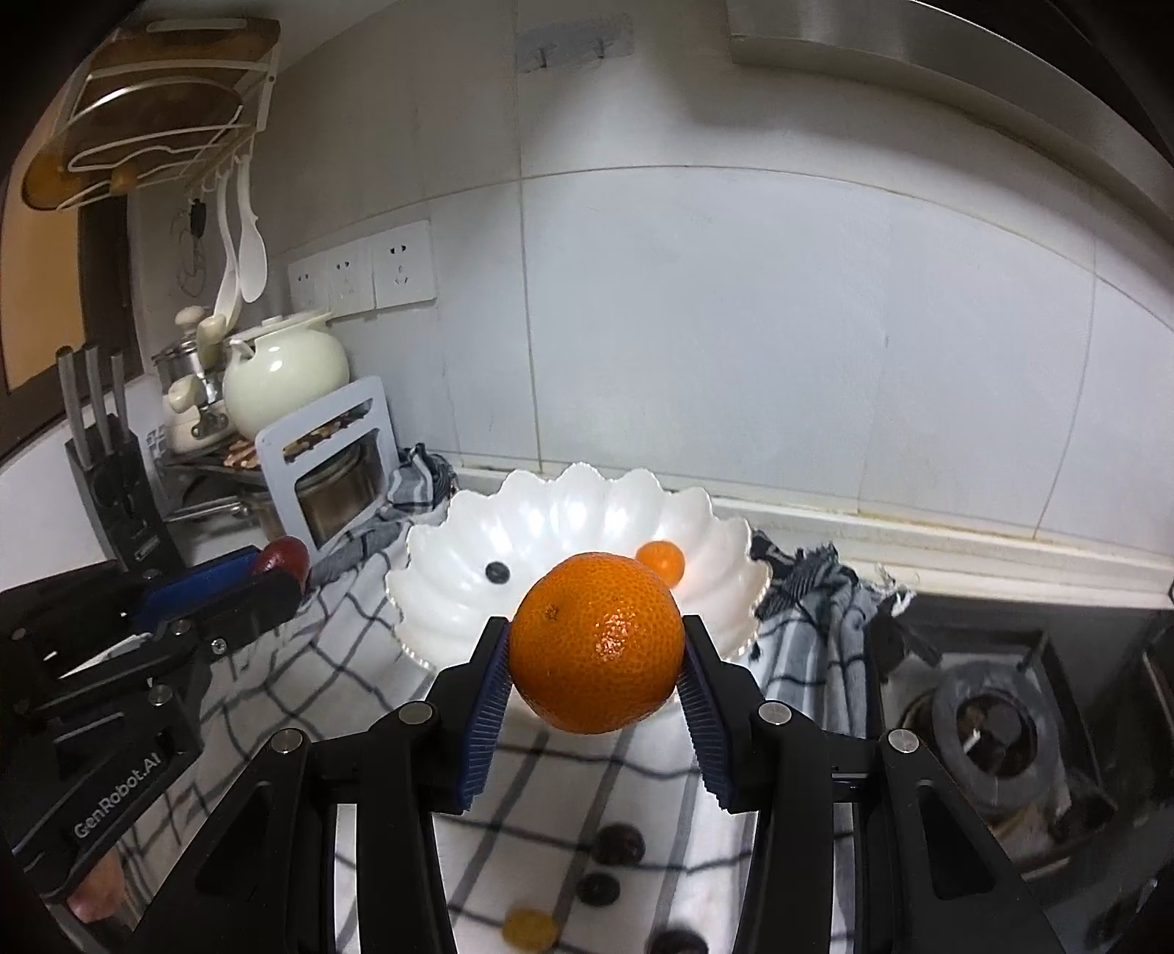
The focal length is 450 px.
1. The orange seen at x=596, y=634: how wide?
1.6 in.
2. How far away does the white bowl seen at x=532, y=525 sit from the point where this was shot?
16.7 in.
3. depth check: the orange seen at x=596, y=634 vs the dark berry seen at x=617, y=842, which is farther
The dark berry.
